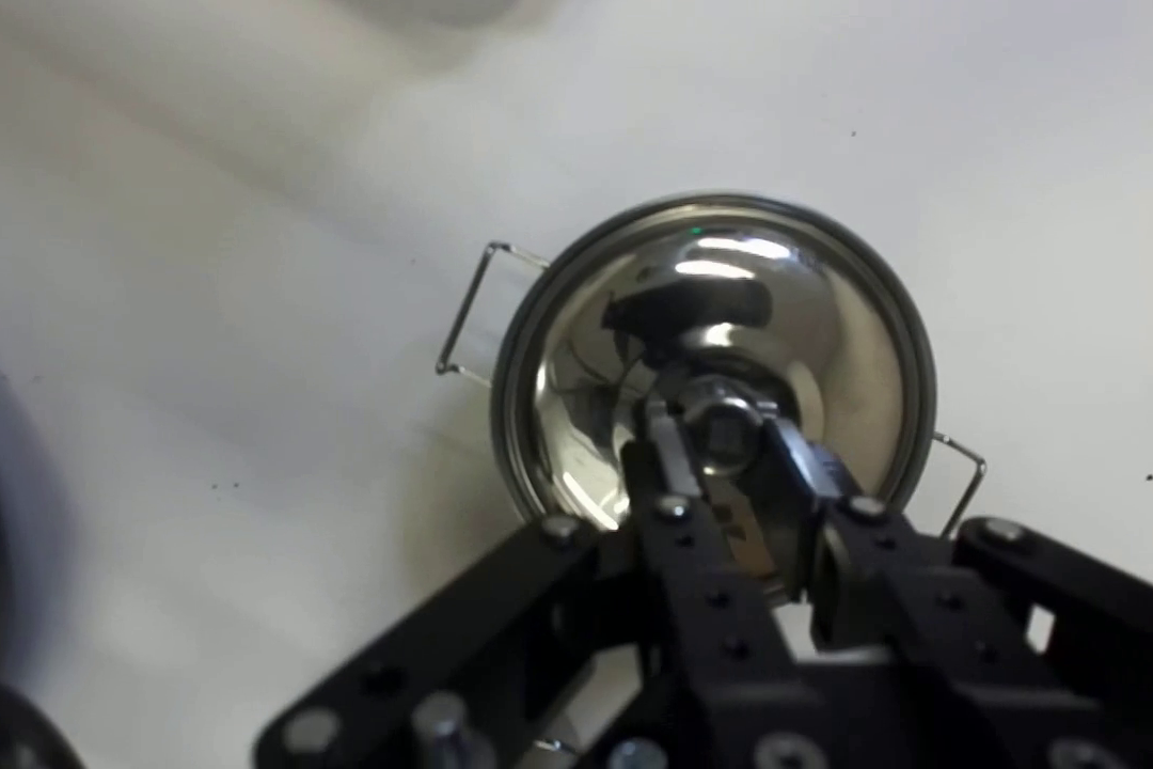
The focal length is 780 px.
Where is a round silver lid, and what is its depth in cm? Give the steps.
Position in the image: (720, 300)
Edges: (495, 375), (925, 338)
Size in the image = √((925 − 495)² + (375 − 338)²) = 432 px
True size ≈ 10.0 cm
Depth = focal length × true size ÷ size in the image = 780 × 10.0 ÷ 432 = 18.1 cm
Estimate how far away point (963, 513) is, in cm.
22.5
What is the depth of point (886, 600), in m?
0.10
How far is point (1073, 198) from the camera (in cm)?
20.6
